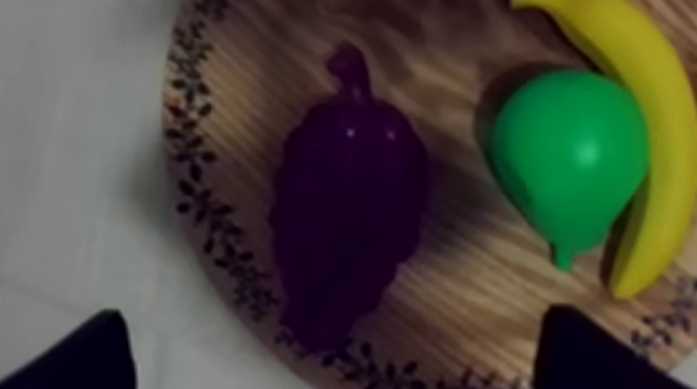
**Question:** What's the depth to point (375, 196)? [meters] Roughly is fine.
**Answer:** 0.25 metres

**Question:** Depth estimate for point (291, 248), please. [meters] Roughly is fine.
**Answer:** 0.26 metres

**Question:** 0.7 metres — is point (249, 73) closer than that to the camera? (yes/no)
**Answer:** yes

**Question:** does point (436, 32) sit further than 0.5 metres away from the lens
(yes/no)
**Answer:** no

